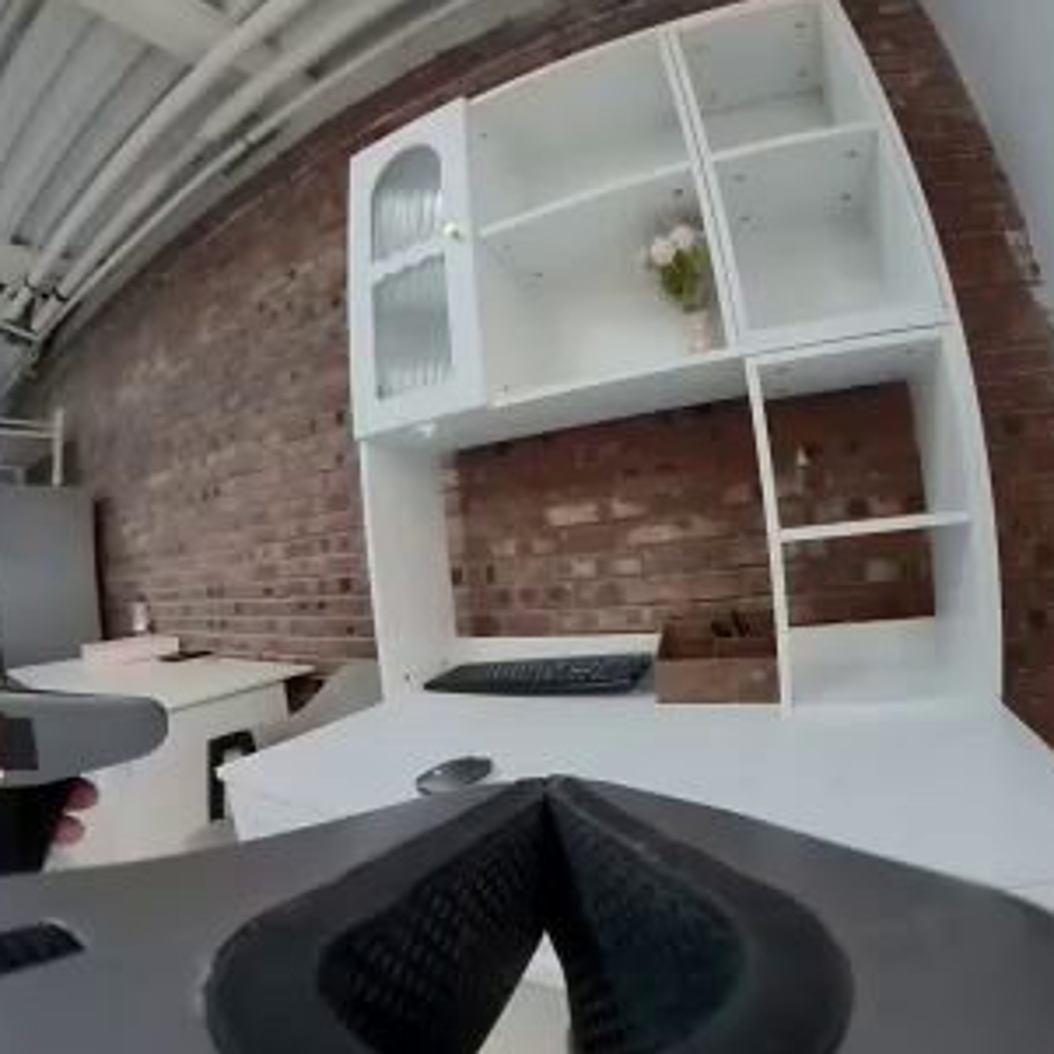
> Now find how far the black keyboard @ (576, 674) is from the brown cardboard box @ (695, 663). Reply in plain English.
Just about 22.7 centimetres.
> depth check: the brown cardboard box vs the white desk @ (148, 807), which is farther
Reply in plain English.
Looks like the white desk.
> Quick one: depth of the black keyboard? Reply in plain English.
The depth is 92.0 centimetres.
